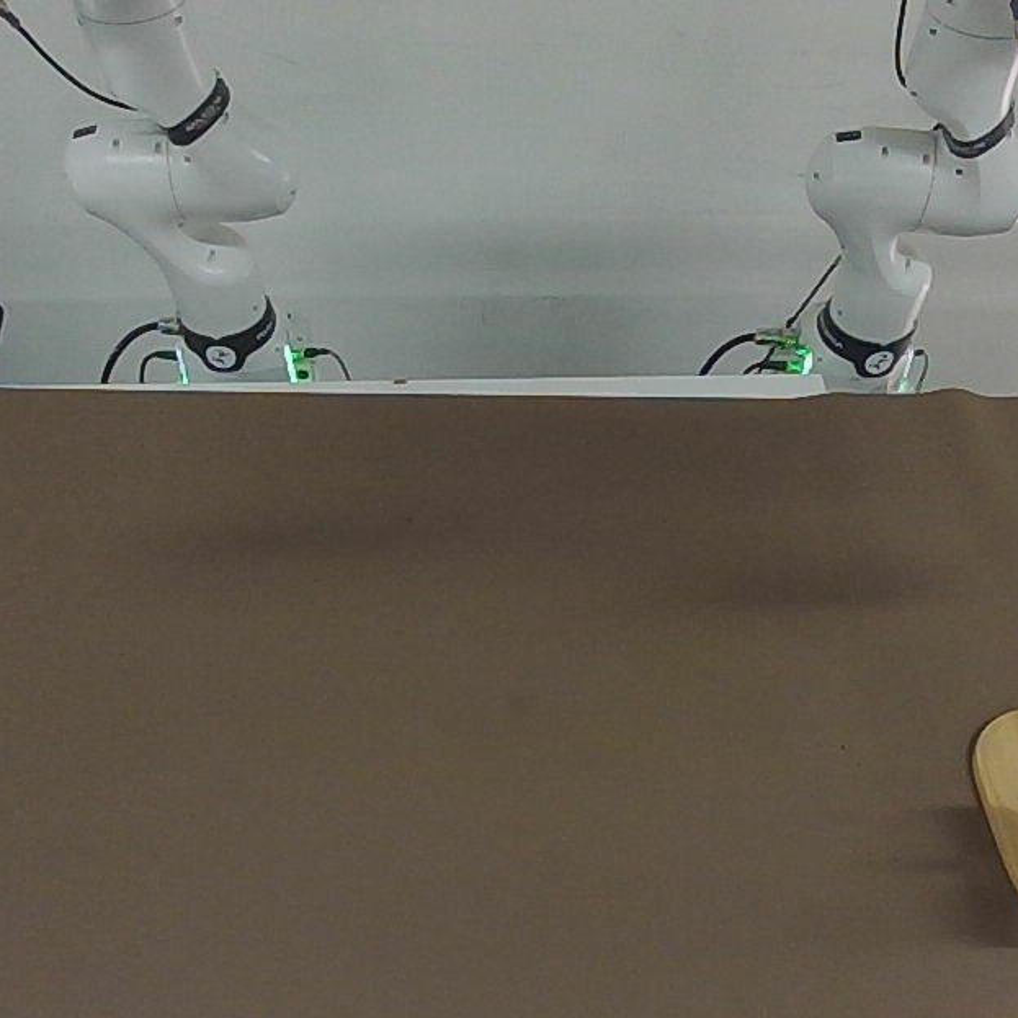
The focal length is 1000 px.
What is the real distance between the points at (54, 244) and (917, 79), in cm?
142.2
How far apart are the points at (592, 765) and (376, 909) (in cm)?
23.6
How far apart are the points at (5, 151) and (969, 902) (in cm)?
173.8
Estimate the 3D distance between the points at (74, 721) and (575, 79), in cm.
119.6
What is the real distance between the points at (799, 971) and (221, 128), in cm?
99.7
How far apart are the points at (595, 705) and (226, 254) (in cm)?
70.2
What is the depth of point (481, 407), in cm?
123.5
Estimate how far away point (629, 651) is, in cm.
103.3
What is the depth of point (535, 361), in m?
2.014
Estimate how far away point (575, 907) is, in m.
0.877
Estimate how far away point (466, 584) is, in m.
1.079
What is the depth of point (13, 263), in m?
1.770
